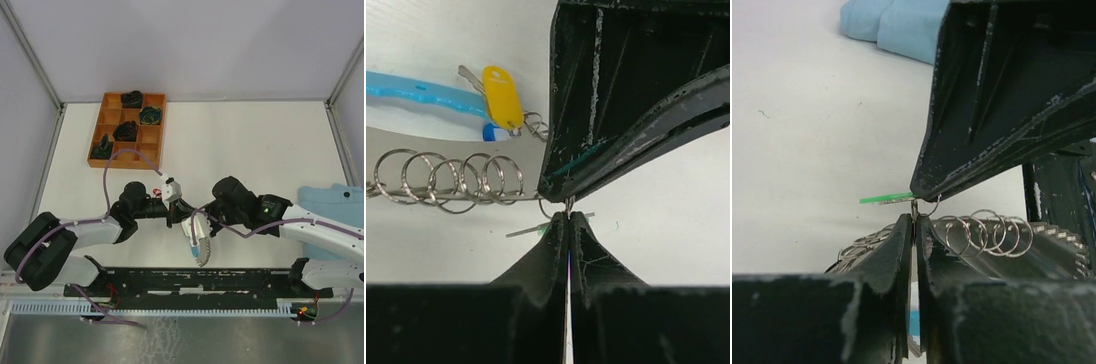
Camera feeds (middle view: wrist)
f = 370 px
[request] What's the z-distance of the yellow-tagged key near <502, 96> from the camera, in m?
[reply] around 0.260m
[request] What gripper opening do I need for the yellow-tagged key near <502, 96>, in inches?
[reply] around 1.0in
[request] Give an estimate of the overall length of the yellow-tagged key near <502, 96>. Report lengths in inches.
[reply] around 1.9in
